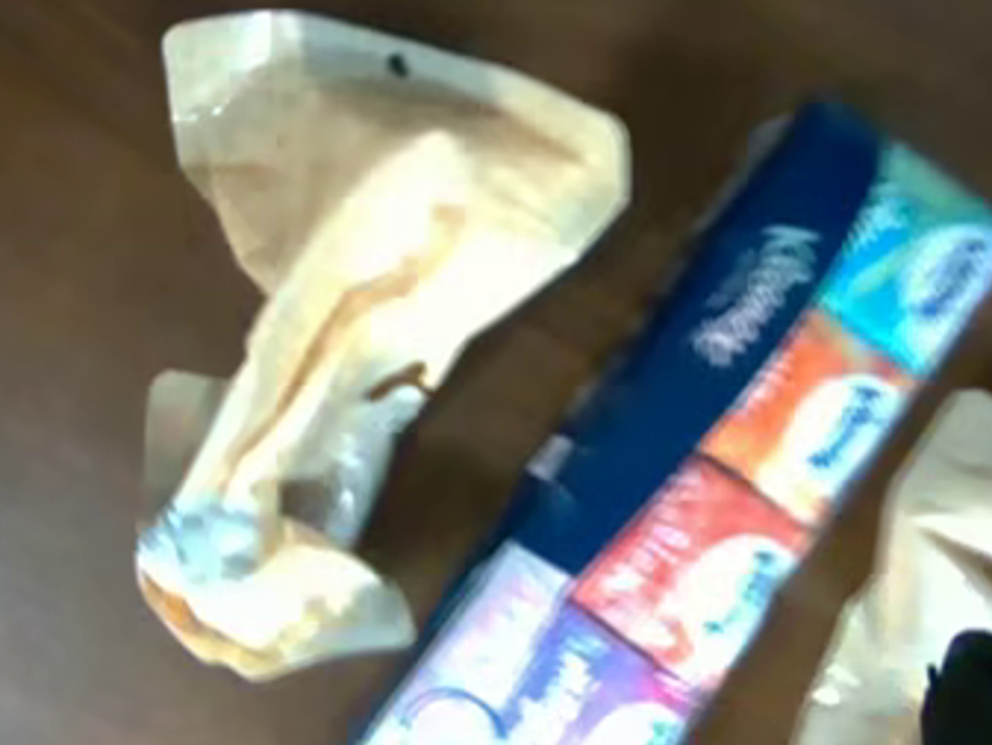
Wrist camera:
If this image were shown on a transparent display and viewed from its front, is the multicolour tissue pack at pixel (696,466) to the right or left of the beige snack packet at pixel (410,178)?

Right

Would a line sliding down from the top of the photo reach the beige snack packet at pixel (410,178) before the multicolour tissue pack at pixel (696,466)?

Yes

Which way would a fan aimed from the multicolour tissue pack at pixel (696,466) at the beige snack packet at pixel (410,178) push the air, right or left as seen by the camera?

Left

